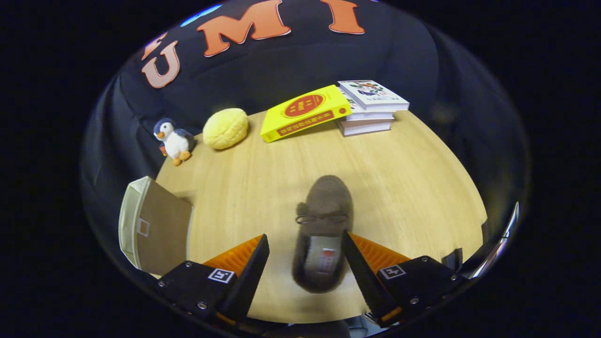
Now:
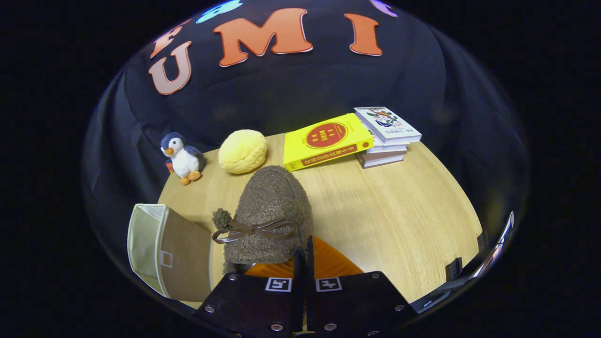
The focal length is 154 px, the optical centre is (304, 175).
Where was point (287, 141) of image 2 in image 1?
[267, 114]
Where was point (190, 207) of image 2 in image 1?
[180, 185]
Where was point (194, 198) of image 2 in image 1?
[184, 177]
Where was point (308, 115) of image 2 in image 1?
[292, 92]
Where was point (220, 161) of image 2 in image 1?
[204, 137]
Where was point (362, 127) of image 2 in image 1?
[342, 96]
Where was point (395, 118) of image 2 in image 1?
[381, 89]
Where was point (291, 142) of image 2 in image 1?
[270, 115]
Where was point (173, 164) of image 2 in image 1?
[166, 147]
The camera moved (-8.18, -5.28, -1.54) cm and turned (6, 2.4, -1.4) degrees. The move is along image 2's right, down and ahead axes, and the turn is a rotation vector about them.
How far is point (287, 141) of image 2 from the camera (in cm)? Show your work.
Same point in image 1: (267, 114)
Lens distortion: too large to triangulate
Depth by eye ≈ 52.8 cm
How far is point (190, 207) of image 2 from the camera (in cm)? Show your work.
Same point in image 1: (180, 185)
Lens distortion: too large to triangulate
Depth by eye ≈ 40.8 cm
